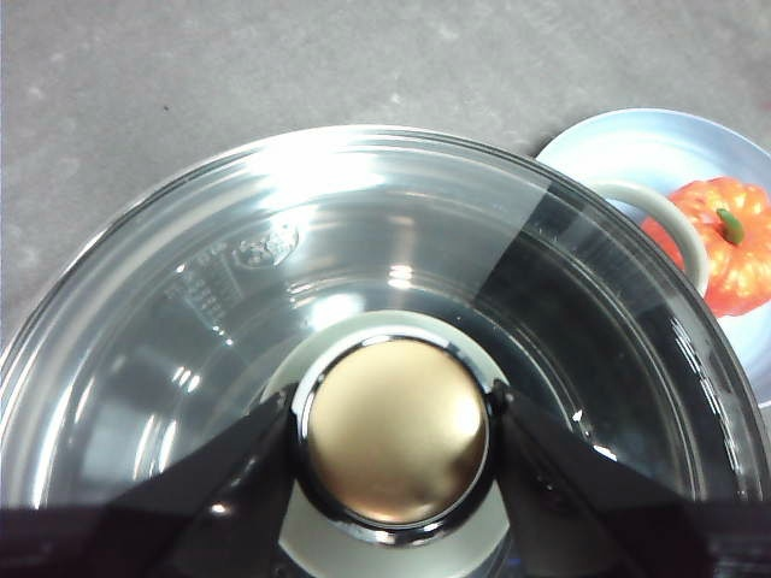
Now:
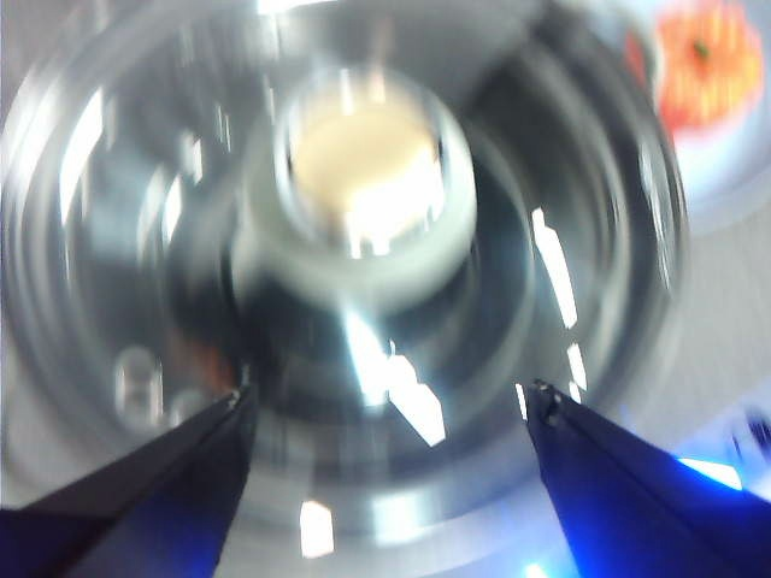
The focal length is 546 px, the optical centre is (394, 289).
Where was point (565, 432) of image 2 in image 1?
on the gripper
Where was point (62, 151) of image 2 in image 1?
[49, 407]
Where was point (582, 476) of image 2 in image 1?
on the gripper
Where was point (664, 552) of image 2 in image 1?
on the gripper
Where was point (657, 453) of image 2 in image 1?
on the gripper
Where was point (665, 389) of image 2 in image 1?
out of view
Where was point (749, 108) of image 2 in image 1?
out of view
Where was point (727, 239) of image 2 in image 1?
out of view
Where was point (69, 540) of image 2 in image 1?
on the gripper
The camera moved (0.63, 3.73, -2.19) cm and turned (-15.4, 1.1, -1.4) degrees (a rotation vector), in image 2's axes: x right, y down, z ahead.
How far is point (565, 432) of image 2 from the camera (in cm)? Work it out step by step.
Match in image 1: it moves with the camera, so can't triangulate
Depth by eye: about 8.9 cm
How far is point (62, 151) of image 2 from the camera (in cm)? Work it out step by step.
Match in image 1: (49, 407)
Lens distortion: small
Corrected for the turn = (49, 407) rotated by (15.4, -1.1, 1.4) degrees = (40, 250)
Shift in y = 250 - 151 = 99 px
Pixels from centre = 250 - 289 = -39 px
Depth = (focal length * move down - pixels from centre * move ahead) / shift = (546 * 3.73 - (-39) * (-2.19)) / 99 = (2036.58 - 85.41) / 99 = 1951.17 / 99 = 19.7 cm
